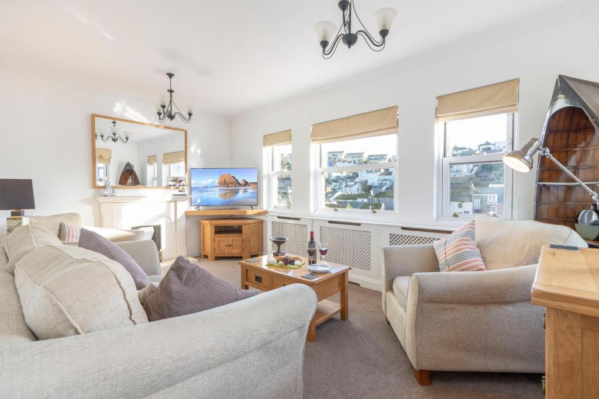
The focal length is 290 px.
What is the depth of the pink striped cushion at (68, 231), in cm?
276.2
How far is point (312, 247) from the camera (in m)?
2.49
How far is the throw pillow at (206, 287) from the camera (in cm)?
93.0
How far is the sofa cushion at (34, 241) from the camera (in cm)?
131.7
